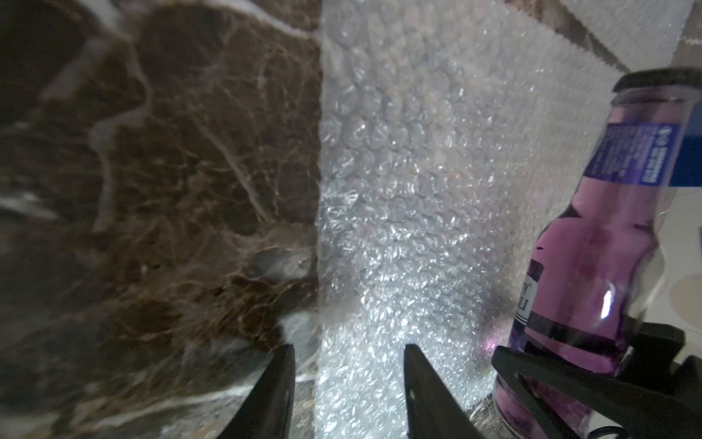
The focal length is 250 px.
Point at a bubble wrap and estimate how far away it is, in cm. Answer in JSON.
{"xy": [466, 104], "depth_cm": 11.7}
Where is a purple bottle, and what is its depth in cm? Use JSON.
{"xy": [598, 243], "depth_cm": 13.0}
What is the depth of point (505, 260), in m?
0.18
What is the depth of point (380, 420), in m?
0.15
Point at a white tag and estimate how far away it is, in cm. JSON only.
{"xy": [527, 296], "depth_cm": 15.7}
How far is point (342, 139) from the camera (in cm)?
8.9
